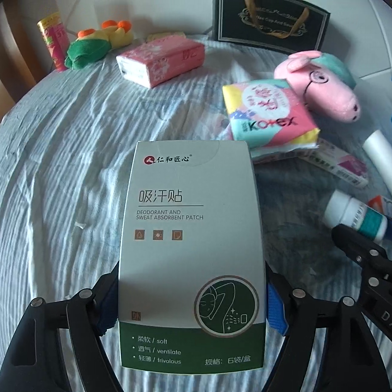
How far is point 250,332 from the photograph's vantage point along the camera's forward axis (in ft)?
0.228

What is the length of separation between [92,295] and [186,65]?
0.987 ft

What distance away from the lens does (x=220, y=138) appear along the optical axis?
0.180 meters

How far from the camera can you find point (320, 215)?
0.469 ft

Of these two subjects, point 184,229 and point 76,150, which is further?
point 76,150

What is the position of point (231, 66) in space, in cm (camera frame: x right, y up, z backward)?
(6.1, 22.6, -26.2)

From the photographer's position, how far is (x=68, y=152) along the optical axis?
7.23 inches

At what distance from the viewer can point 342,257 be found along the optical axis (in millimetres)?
124

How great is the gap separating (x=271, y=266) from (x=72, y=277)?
0.542 feet

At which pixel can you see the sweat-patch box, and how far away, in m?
[192,241], 0.090 m

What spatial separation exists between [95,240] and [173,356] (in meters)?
0.112

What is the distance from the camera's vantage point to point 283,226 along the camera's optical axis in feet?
0.458

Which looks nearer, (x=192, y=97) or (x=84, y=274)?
(x=84, y=274)

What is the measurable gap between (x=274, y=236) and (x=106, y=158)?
0.175 m

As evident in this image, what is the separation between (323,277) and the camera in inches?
4.65

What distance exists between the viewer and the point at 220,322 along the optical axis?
72 millimetres

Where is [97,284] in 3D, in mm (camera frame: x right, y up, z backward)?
(-48, -43, -74)

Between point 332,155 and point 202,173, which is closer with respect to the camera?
point 202,173
